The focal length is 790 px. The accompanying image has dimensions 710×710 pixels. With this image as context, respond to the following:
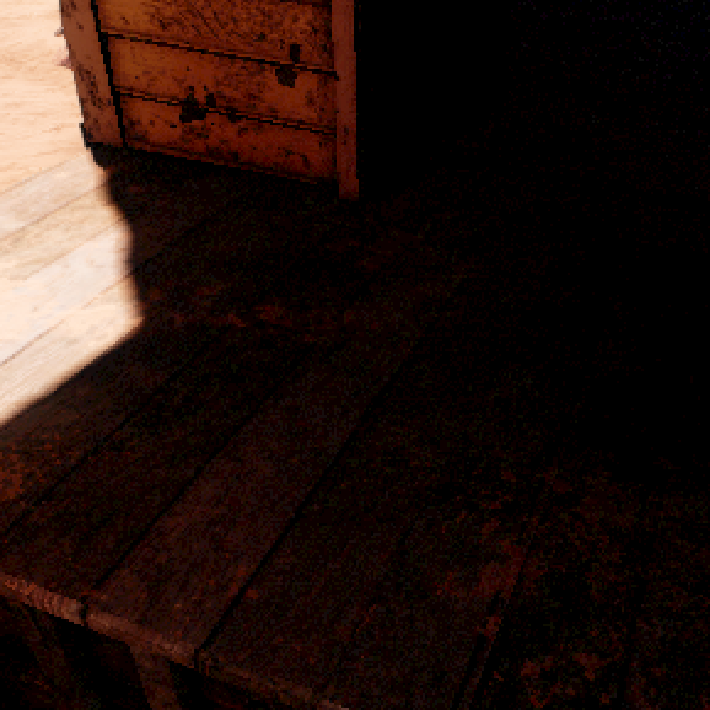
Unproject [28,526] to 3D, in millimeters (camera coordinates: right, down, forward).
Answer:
(-663, 369, 1709)

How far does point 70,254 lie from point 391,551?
63.7 inches

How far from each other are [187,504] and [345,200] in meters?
1.58

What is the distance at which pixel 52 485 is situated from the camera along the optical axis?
181 cm

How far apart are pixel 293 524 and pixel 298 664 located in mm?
349

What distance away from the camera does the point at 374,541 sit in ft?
5.43

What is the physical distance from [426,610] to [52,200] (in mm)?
2237

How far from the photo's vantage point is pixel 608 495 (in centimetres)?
172

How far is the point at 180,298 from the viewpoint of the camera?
2456mm

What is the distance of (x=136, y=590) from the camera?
1.57m

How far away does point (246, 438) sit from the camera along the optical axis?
193 cm

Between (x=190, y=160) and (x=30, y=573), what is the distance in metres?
2.12

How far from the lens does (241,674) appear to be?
1.42 meters

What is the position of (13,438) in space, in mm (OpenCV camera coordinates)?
(-779, 211, 1948)

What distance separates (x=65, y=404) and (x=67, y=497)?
0.34 metres

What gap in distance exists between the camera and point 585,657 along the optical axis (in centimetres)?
138

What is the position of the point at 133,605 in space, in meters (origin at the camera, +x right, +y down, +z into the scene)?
(-0.41, 0.49, 1.54)

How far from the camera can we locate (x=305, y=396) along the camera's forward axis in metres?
2.06
